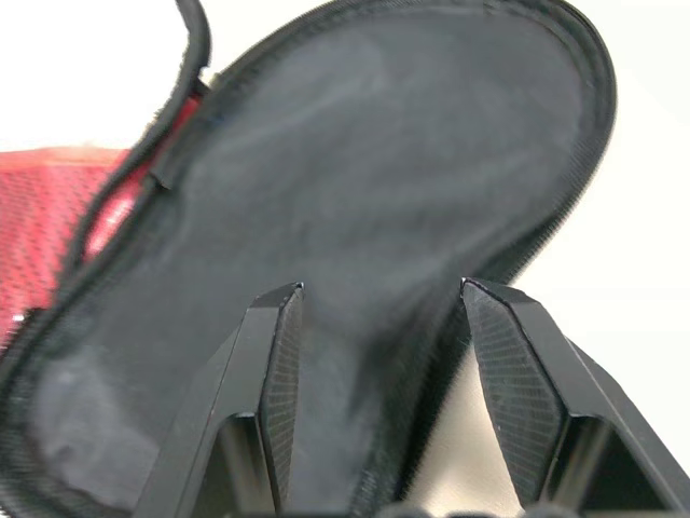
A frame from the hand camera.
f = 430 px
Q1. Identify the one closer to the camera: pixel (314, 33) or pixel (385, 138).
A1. It's pixel (385, 138).

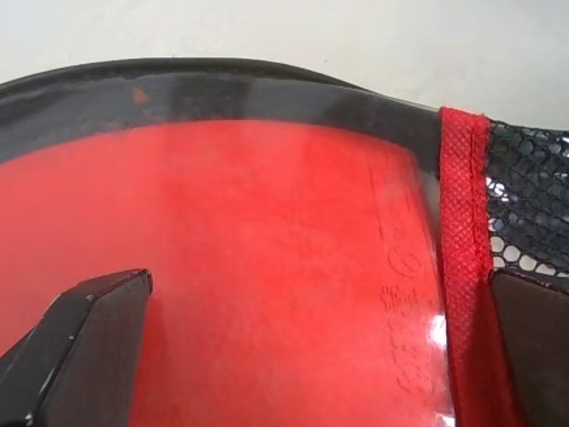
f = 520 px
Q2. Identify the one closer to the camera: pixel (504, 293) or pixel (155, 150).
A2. It's pixel (504, 293).

